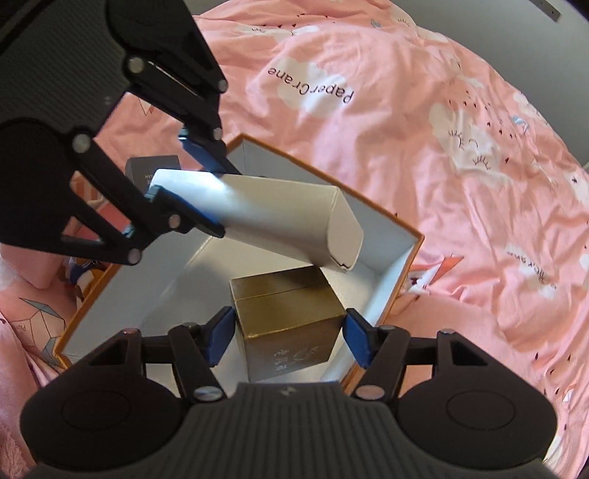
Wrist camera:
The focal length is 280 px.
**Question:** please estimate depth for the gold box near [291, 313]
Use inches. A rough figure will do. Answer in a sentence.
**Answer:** The distance from the camera to the gold box near [291, 313] is 5 inches.

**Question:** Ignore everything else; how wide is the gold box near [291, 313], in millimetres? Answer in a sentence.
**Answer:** To grasp the gold box near [291, 313], the gripper must open about 53 millimetres.

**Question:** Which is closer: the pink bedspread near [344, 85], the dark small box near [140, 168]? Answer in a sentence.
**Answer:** Between the pink bedspread near [344, 85] and the dark small box near [140, 168], the lens is nearest to the dark small box.

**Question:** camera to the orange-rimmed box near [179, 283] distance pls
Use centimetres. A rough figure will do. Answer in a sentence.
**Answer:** Seen from the camera, the orange-rimmed box near [179, 283] lies at a depth of 32 centimetres.

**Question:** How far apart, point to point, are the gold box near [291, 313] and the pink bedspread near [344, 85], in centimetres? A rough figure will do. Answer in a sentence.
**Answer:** The pink bedspread near [344, 85] lies at a distance from the gold box near [291, 313] of about 42 centimetres.

